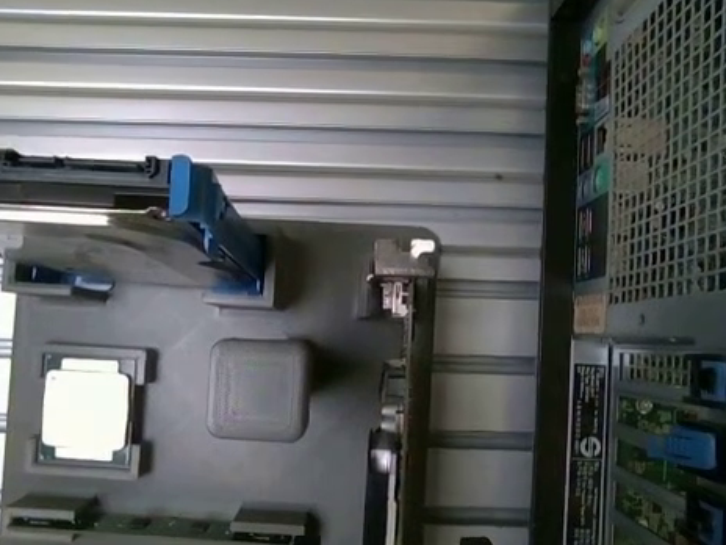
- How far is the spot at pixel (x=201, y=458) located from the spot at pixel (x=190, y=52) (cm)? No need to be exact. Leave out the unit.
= 22
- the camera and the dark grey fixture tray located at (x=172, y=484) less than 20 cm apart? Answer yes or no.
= No
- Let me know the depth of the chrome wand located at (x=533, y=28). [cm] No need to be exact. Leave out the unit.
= Chrome wand not visible
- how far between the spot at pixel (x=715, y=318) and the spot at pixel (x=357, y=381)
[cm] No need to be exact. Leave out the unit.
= 17
